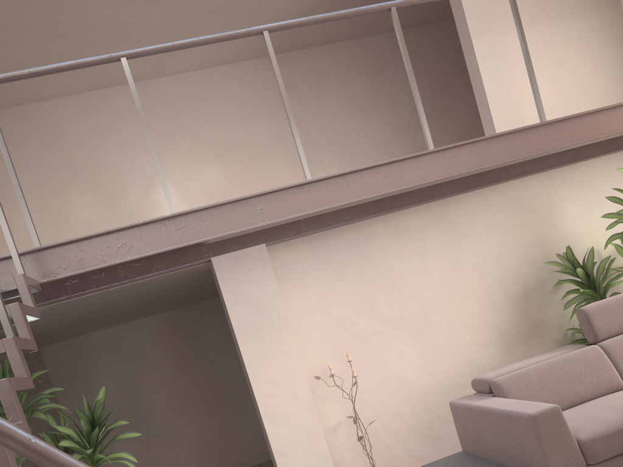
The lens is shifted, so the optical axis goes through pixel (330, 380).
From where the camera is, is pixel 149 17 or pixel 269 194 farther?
pixel 149 17

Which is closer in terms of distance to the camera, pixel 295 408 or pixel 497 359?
pixel 295 408

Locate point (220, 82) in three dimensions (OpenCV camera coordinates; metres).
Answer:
(-1.15, -3.13, 5.79)

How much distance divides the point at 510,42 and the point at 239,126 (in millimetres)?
2763

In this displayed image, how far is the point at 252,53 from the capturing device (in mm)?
5741

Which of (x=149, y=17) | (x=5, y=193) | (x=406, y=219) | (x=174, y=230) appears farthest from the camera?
(x=5, y=193)

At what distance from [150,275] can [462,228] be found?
2460mm

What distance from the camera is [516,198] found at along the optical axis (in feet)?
15.0

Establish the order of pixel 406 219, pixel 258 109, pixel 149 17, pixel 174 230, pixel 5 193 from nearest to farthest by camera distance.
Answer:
pixel 174 230, pixel 406 219, pixel 149 17, pixel 5 193, pixel 258 109

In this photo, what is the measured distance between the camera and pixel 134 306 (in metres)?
5.09

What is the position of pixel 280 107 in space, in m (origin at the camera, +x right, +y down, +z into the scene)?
(-0.53, -2.93, 5.93)

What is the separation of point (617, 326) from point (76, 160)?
516cm

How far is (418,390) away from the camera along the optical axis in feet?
14.6

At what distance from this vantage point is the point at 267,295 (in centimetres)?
397

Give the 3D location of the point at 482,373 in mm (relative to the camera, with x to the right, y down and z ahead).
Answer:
(1254, -64, 4549)

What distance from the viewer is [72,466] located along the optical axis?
120 centimetres

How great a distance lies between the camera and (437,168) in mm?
3663

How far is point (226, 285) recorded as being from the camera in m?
3.91

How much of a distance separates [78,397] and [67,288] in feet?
8.62

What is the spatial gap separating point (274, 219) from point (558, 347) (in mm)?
2714

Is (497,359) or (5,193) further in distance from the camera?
(5,193)

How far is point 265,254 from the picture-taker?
396cm

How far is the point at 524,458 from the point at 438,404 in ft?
4.87
